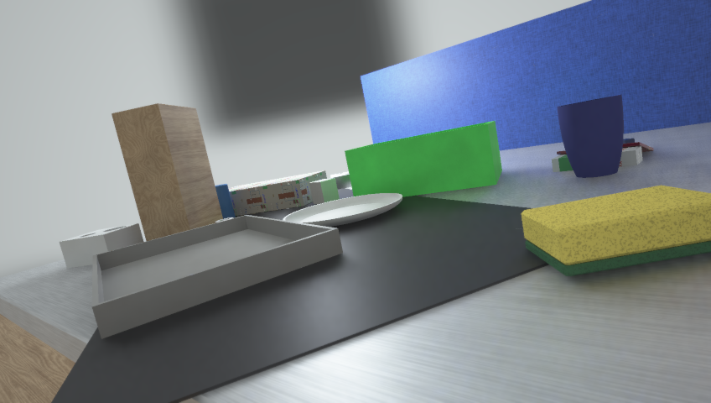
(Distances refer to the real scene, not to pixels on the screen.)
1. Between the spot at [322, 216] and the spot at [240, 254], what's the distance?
156 millimeters
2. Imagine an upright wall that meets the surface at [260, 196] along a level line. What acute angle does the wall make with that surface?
0 deg
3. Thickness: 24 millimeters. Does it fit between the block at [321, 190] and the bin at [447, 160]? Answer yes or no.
yes
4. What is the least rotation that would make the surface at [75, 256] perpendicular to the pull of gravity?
90 deg
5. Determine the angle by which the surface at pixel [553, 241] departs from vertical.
0 deg
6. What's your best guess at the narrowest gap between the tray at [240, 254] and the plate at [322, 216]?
15 millimeters
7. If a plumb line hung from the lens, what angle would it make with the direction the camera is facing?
82 deg
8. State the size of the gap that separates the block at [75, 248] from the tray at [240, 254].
73 millimeters
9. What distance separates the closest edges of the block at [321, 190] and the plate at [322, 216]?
82 millimeters
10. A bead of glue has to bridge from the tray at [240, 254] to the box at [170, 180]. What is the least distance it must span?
53 millimeters
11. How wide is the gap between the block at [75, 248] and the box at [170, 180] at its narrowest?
15 millimeters
